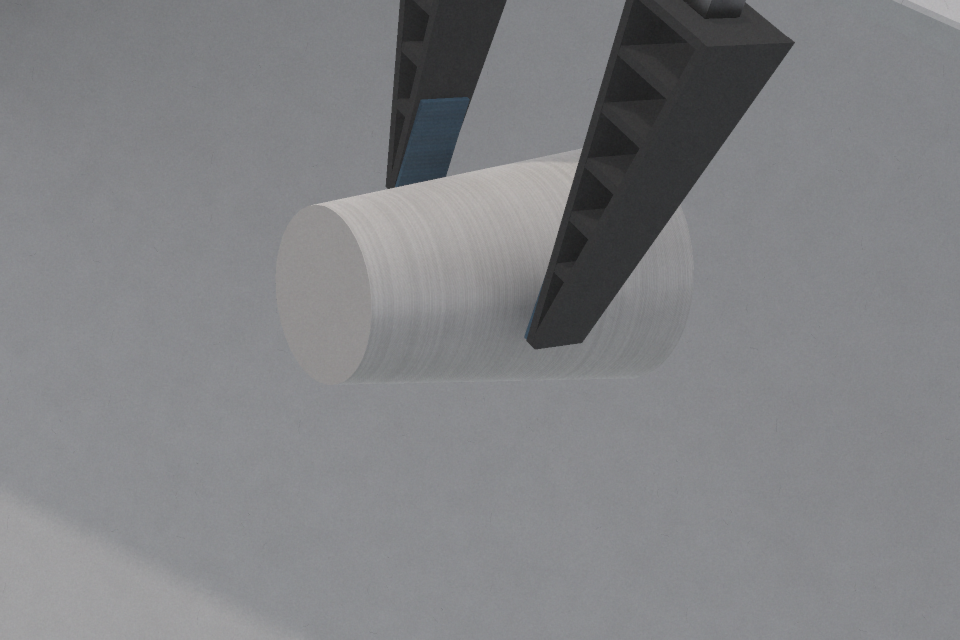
**Question:** Which lies at the greater depth: the cup at [464, 284] or point [12, 97]?
**Answer:** point [12, 97]

**Question:** dist the cup at [464, 284] to point [12, 97], in centimetres? Leave out the unit.
**Answer:** 135.5

**Question:** Point [449, 242] and point [330, 169]: how much farther off is the second one, in centimetres? Leave out the unit.
**Answer:** 126.8

**Question:** Camera-to-point [630, 245] range, in centimetres? Leave out the unit.
**Answer:** 59.6

**Question:** How far back from the lens is point [671, 73], in centimetres? Leave out the unit.
**Answer:** 56.1

**Question:** Give me the depth of point [188, 555]. (Unit: centimetres) Leave out the unit.
**Answer:** 179.1

**Question:** Find the distance between point [353, 625] and the camera. (Unit: centimetres) Leave out the unit.
**Answer:** 177.5

